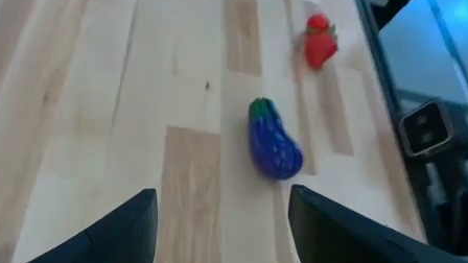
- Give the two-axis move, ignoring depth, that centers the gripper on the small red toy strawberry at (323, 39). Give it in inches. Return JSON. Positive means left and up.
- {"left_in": -4.9, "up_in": 1.5}
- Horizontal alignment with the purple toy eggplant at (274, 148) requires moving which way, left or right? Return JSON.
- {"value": "right"}
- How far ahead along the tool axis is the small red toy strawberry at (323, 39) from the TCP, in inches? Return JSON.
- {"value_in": 10.4}
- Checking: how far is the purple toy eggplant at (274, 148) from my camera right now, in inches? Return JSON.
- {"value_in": 10.2}
